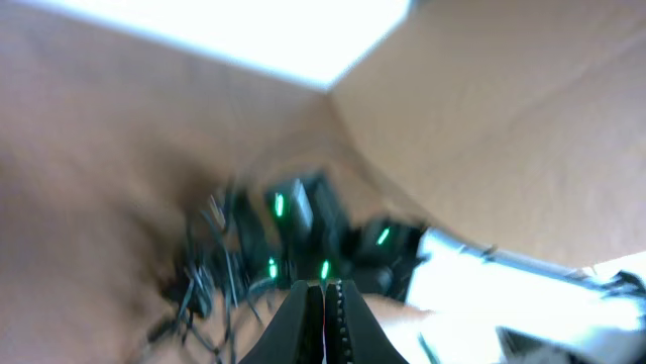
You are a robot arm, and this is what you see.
Query: Find the distance between the surface at (66, 210) and the camera. In inches, please. Just the number.
Result: 15.2
Query: Between the surface at (563, 340) and the surface at (112, 344), how much farther out is the latter in inches? Just the number.
Result: 3.3
Query: Can you tell how far the surface at (312, 72) is from the camera in inches? Just the number.
Result: 39.9
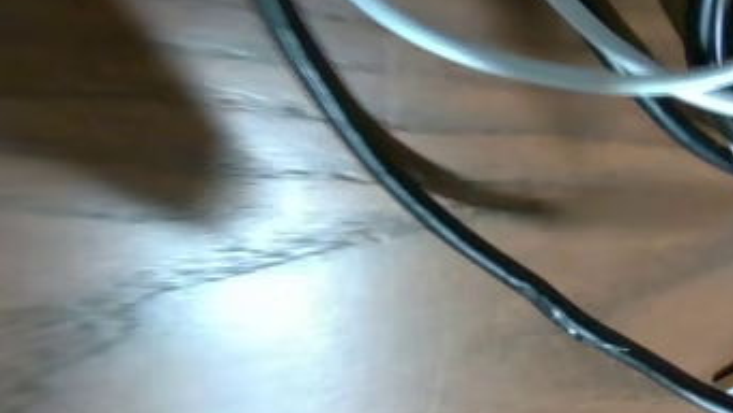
Query: Find the distance between the surface at (297, 392) and the camera. In inches, please. Just the number.
Result: 5.6
Query: Between the surface at (261, 11) and the surface at (643, 171), how much farther out is the latter in inches? Just the number.
Result: 1.3
Query: Can you tell how far the surface at (501, 375) is from the camera in inches? Just the number.
Result: 6.1
